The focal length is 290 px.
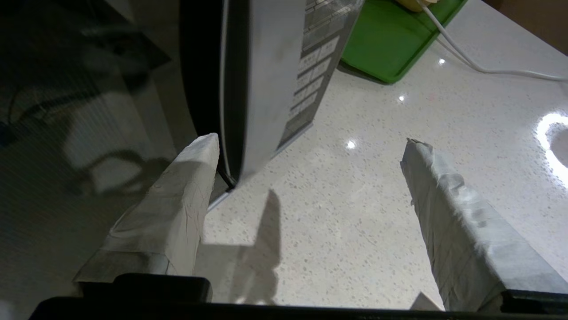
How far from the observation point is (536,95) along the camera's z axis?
0.504 metres

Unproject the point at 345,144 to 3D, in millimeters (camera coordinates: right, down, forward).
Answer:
(77, -22, 370)

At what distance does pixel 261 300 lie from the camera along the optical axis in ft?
0.857

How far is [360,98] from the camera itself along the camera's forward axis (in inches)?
16.48

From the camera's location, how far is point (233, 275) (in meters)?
0.268

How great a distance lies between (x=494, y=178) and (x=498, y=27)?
0.409 m

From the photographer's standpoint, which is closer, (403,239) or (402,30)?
(403,239)

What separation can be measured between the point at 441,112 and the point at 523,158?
5.36 inches

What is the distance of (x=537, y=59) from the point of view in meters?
0.560

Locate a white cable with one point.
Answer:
[469,61]

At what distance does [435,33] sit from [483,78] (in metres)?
0.117

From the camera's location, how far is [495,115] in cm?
45.5

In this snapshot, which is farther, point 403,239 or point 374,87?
point 374,87

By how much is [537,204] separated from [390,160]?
21.2 centimetres

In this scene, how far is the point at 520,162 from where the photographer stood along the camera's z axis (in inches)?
16.26

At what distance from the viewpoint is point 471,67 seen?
51.1 cm

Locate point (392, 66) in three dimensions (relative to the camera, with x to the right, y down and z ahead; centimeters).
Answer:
(17.1, -15.4, 45.8)

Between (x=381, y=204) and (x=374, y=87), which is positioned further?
(x=374, y=87)
